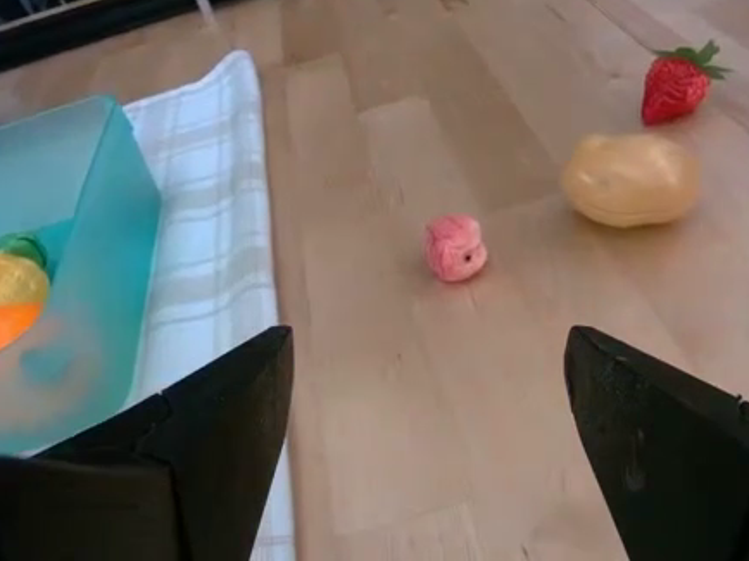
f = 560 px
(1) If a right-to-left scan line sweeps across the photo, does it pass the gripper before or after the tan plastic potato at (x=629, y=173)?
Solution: After
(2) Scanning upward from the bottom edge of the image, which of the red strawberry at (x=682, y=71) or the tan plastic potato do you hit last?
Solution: The red strawberry
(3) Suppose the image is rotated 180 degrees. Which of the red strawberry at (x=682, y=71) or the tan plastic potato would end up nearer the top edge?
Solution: The tan plastic potato
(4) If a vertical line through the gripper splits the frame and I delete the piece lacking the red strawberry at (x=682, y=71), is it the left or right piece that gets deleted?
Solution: Left
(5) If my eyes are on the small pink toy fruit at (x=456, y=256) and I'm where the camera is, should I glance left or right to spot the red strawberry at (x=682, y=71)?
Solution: Right
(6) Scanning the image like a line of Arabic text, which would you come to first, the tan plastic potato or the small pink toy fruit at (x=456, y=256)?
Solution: The tan plastic potato
